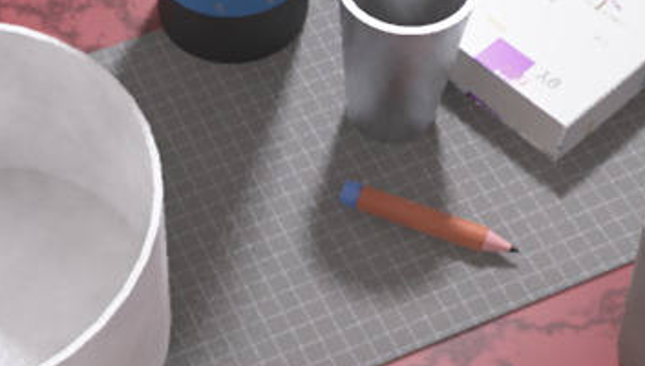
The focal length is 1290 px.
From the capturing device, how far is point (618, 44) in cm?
70.7

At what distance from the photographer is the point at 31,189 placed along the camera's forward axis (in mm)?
673

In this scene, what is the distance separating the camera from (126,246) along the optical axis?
656mm

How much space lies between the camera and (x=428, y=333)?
0.64 metres

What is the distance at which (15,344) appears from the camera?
2.039 feet

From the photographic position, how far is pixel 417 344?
0.64 meters

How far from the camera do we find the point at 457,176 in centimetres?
69.3

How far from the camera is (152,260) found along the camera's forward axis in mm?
536
